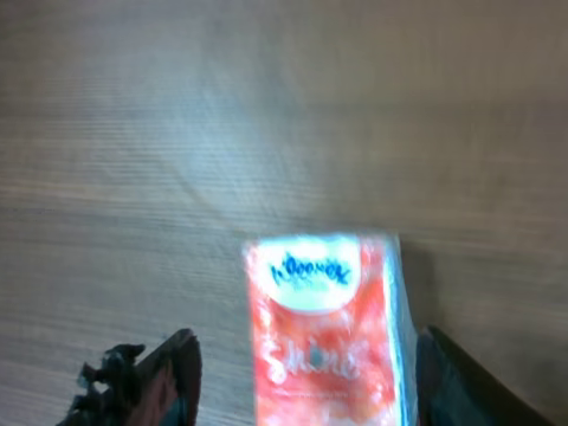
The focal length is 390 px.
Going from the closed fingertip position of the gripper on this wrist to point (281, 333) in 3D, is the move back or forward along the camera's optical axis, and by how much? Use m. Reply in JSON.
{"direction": "forward", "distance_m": 0.037}

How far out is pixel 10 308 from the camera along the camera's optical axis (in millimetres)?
222

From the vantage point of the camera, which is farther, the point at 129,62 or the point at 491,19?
the point at 129,62

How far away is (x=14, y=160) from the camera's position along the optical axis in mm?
230

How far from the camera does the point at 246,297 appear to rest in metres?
0.168

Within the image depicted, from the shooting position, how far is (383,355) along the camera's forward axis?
120mm

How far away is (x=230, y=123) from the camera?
17.8 cm

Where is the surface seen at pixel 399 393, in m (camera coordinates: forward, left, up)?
(0.117, -0.036, -0.056)

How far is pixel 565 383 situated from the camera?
0.122 meters

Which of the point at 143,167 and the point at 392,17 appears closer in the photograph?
the point at 392,17

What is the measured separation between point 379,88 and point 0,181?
22.0cm

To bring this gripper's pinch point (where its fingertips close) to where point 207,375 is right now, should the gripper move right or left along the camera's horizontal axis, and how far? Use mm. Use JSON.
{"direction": "left", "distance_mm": 39}

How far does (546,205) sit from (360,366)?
85 mm

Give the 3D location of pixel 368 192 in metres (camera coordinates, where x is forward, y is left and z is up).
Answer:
(0.151, -0.034, 0.008)

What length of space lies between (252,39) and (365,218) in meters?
0.098

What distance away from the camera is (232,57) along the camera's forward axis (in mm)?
181

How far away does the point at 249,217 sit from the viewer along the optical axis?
17.1 cm

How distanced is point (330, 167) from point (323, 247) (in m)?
0.042

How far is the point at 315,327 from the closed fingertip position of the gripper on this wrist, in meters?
0.034

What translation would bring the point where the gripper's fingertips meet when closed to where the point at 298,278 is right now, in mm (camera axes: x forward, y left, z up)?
(37, 0, 11)

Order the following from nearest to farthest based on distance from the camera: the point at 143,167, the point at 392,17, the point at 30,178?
the point at 392,17 → the point at 143,167 → the point at 30,178

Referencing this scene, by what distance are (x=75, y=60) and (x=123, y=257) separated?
0.374 feet

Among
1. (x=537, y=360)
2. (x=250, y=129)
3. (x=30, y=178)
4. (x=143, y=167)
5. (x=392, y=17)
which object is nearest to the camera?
(x=537, y=360)

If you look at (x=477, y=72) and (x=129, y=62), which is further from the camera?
(x=129, y=62)

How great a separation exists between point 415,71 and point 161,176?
125 millimetres

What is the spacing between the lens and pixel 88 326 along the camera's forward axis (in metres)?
0.200

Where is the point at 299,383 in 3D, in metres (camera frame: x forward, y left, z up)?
(0.128, -0.005, -0.057)
